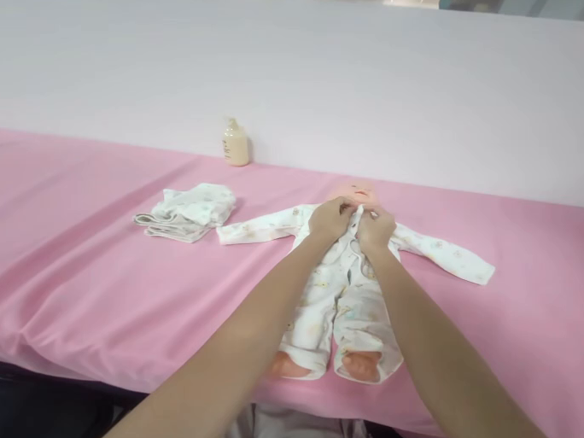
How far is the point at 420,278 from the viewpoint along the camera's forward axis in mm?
438

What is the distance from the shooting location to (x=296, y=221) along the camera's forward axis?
0.518 meters

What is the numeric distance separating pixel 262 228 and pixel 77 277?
297 millimetres

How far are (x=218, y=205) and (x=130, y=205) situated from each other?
0.680ft

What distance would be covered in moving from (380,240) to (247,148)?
68.4 cm

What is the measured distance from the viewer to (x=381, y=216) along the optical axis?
0.413 meters

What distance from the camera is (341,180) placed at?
863 mm

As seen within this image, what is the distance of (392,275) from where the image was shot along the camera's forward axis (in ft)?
1.023

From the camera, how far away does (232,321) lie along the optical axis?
22.9 cm

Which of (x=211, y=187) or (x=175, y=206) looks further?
(x=211, y=187)

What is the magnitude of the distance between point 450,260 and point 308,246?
0.937 ft

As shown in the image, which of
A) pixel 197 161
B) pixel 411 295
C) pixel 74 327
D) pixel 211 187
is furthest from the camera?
pixel 197 161

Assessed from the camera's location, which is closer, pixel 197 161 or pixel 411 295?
pixel 411 295

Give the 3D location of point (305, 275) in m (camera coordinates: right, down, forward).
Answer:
(0.018, 0.094, 0.325)

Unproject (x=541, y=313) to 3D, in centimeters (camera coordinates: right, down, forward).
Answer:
(39.0, 19.4, 35.5)

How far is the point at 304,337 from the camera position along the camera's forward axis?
0.945ft

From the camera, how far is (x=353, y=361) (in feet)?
0.801

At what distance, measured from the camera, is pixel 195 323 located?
1.120ft

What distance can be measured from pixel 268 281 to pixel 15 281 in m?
0.389

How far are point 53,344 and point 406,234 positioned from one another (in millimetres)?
530

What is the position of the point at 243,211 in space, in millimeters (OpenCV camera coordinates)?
(-110, -20, 646)

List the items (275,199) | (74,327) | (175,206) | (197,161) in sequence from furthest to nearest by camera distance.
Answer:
(197,161)
(275,199)
(175,206)
(74,327)

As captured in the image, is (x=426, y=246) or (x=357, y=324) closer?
(x=357, y=324)
